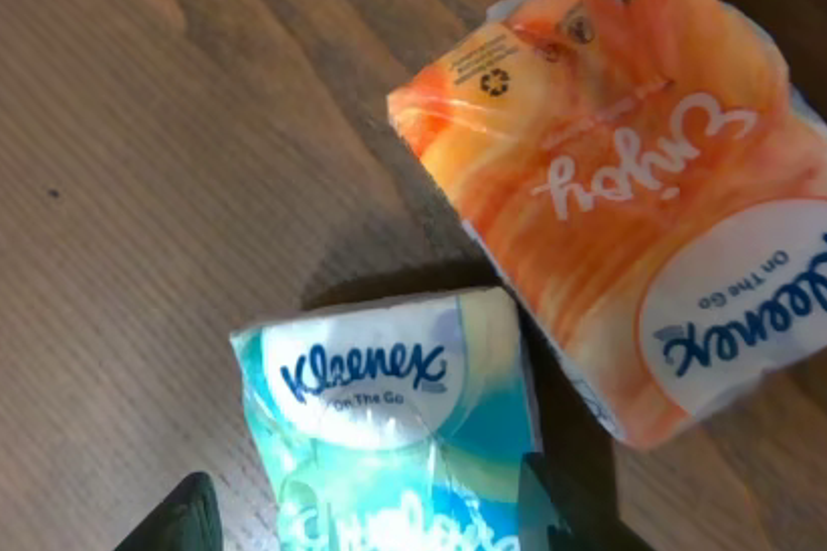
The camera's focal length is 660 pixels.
If you packed items into a bag while scanning the picture left to right, would the orange tissue pack at column 670, row 184 go in after the teal tissue pack at column 406, row 477? Answer: Yes.
Suppose the image is rotated so its right edge becomes the top edge. Would the orange tissue pack at column 670, row 184 be below or above the teal tissue pack at column 406, row 477? Answer: Above.
